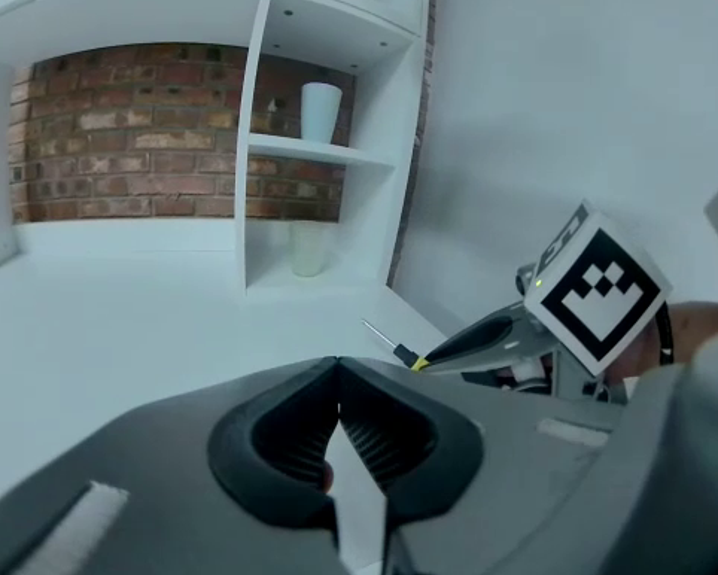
Seen from the camera, the spot at pixel (166, 356) lies at a depth of 21.0 cm.
In this image, the depth of the spot at pixel (407, 286) is roughly 92.0 cm.
The distance between the lens and the spot at pixel (484, 81) is 45.8 cm.
The estimated depth of the spot at pixel (172, 322) from the camera is 25.7 cm.
The estimated depth of the spot at pixel (332, 449) from the camera is 18.1 cm.
The spot at pixel (338, 188) lies at roughly 65.7 cm from the camera.
The camera sees the spot at pixel (137, 194) at a depth of 39.7 cm.
